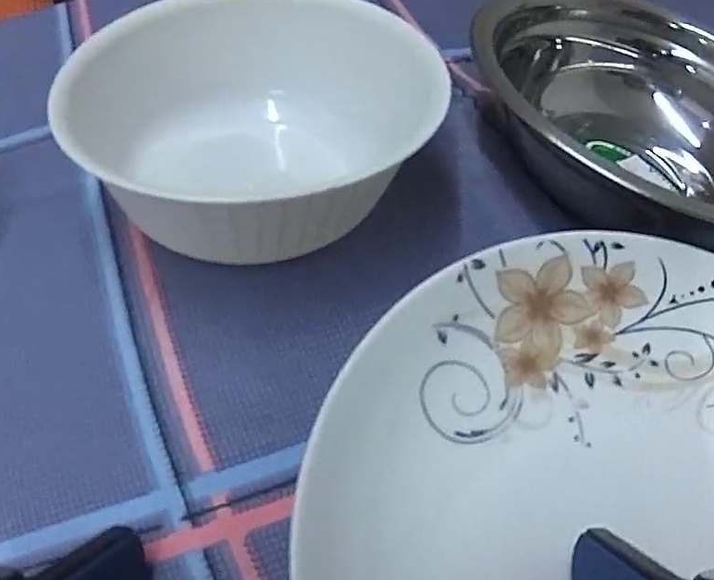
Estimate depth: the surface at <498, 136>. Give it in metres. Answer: About 0.249 metres.
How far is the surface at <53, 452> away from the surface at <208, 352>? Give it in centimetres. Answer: About 4.9 centimetres.
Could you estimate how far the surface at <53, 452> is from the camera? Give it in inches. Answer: About 6.2 inches.
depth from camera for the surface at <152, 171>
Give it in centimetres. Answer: About 21.6 centimetres.
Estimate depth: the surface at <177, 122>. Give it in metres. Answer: About 0.224 metres.
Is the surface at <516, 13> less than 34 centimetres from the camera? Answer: Yes.
